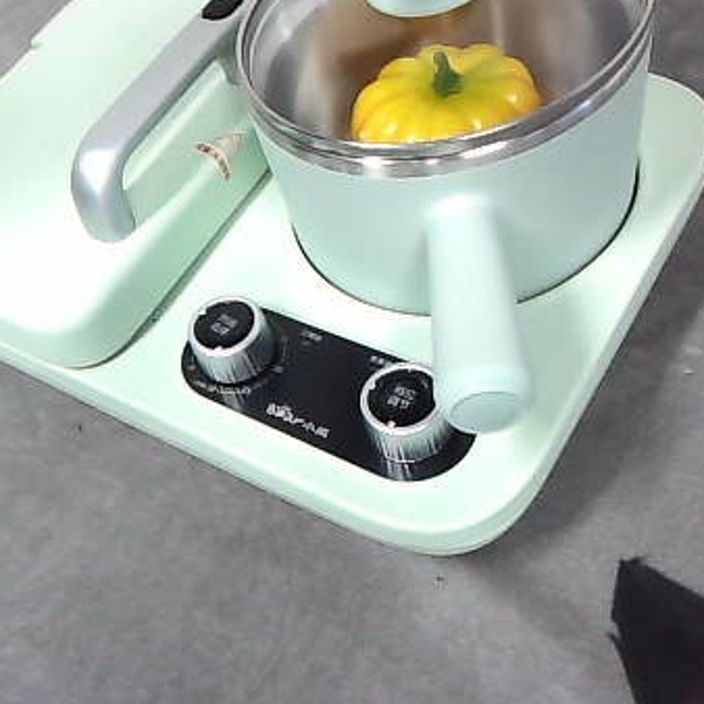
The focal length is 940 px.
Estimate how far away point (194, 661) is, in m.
0.389
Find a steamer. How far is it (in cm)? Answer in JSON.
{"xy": [478, 209], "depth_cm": 33.4}
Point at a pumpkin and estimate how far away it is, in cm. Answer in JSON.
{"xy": [446, 92], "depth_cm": 38.5}
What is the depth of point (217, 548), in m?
0.416
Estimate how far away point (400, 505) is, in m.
0.345
